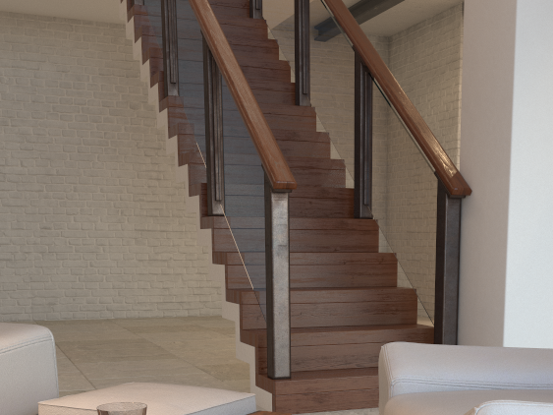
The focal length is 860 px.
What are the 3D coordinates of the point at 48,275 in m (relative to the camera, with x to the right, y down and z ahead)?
(-2.27, 0.70, 8.92)

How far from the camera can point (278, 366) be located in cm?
393

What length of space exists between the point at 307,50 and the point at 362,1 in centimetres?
287

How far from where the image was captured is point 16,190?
349 inches

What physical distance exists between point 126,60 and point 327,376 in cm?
593

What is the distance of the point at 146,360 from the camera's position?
582cm

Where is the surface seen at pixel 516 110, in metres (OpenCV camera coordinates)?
(1.06, -0.42, 3.92)

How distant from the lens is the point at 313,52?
604 centimetres

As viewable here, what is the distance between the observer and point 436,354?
2177mm

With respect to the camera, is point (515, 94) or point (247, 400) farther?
point (515, 94)

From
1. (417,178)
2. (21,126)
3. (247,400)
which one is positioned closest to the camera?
(247,400)

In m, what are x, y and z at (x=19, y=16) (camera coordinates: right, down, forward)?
(-2.37, -1.69, 8.98)

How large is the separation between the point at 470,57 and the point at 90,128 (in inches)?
220

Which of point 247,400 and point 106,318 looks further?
point 106,318

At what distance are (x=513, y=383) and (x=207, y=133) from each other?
123 inches

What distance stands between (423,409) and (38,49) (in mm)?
7865

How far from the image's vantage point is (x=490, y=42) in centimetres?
411

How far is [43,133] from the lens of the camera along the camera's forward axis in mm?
8985

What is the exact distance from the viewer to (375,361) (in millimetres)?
4307

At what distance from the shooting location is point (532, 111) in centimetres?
394

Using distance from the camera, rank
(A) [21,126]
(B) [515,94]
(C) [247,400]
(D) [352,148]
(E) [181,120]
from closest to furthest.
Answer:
(C) [247,400], (B) [515,94], (D) [352,148], (E) [181,120], (A) [21,126]

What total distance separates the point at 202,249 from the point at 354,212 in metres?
4.36

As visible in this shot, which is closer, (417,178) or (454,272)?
(454,272)
